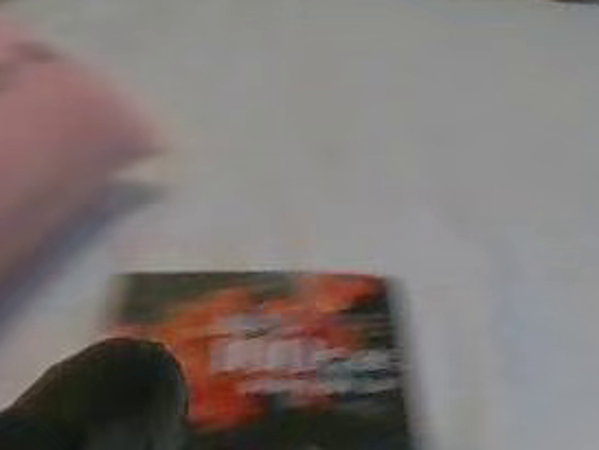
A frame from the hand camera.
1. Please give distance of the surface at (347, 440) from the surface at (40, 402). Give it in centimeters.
31.3
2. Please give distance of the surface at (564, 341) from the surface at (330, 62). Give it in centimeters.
46.2
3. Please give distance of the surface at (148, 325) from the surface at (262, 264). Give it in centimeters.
9.7
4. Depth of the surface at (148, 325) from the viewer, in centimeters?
44.5
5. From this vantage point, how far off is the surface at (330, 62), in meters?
0.867
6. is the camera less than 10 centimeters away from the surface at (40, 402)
Yes.
